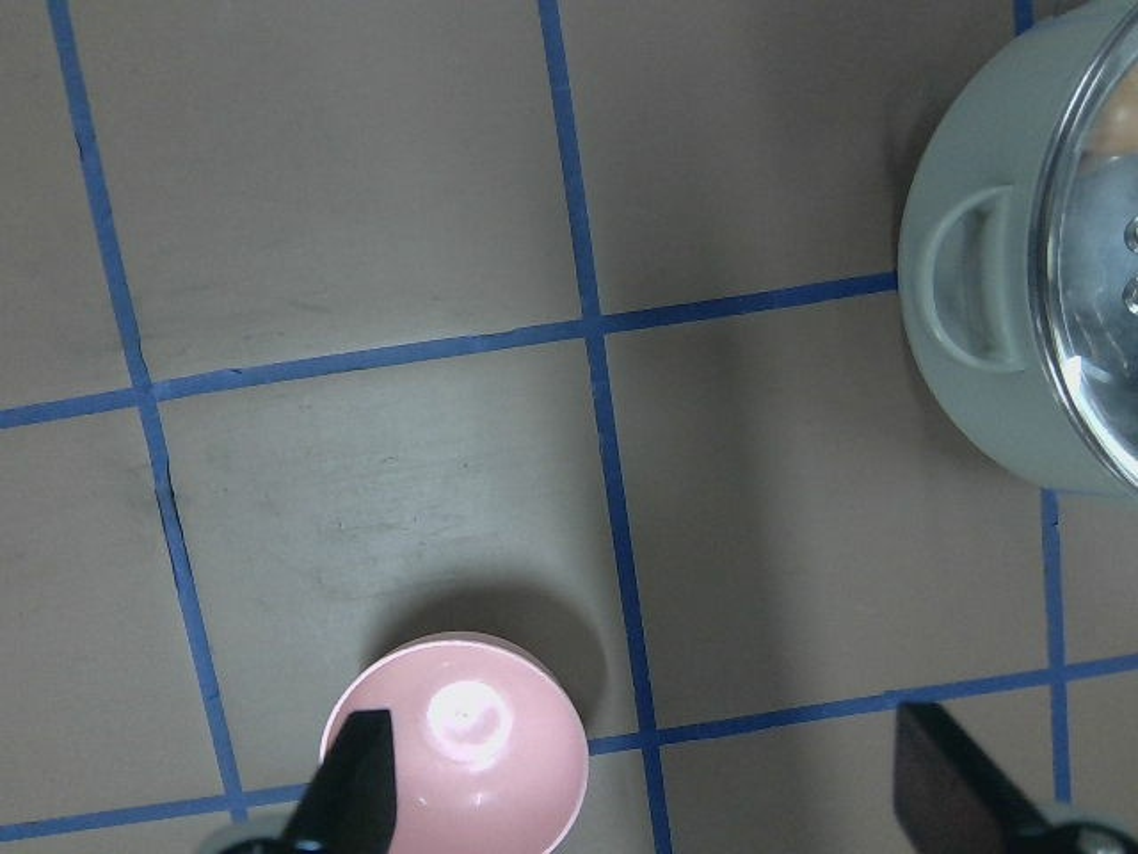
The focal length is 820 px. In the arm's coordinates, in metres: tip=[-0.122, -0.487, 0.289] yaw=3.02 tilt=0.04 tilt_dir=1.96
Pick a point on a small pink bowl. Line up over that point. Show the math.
Small pink bowl: at (491, 748)
Spot straight below the gripper: (586, 460)
Offset right in the picture ≈ -0.055 m
Offset up in the picture ≈ -0.161 m
Picture right, in the arm's axes = (cos(yaw), sin(yaw)) = (cos(3.02), sin(3.02)) = (-0.993, 0.121)
Picture up, in the arm's axes = (-sin(yaw), cos(yaw)) = (-0.121, -0.993)
Move = offset right × picture right + offset up × picture up = -0.055 × (-0.993, 0.121) + (-0.161) × (-0.121, -0.993) = (0.074, 0.153) m
Target = tip + move = (-0.122, -0.487) + (0.074, 0.153) = (-0.048, -0.334) m
Length of the move = √(0.074² + 0.153²) = 0.170 m
Already lined up (within 0.02 m)? 0.170 ≥ 0.02, so no
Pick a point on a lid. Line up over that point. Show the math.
Lid: at (1089, 381)
Spot straight below the gripper: (586, 460)
Offset right in the picture ≈ 0.191 m
Offset up in the picture ≈ 0.052 m
Picture right, in the arm's axes = (cos(yaw), sin(yaw)) = (cos(3.02), sin(3.02)) = (-0.993, 0.121)
Picture up, in the arm's axes = (-sin(yaw), cos(yaw)) = (-0.121, -0.993)
Move = offset right × picture right + offset up × picture up = 0.191 × (-0.993, 0.121) + 0.052 × (-0.121, -0.993) = (-0.196, -0.029) m
Target = tip + move = (-0.122, -0.487) + (-0.196, -0.029) = (-0.318, -0.516) m
Length of the move = √((-0.196)² + (-0.029)²) = 0.198 m
Already lined up (within 0.02 m)? 0.198 ≥ 0.02, so no
